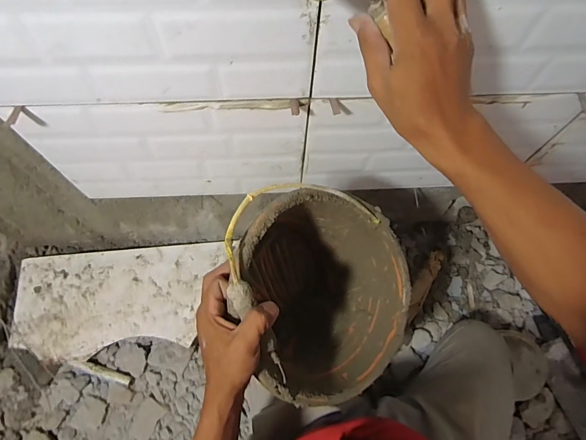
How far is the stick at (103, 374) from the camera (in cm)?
78.5
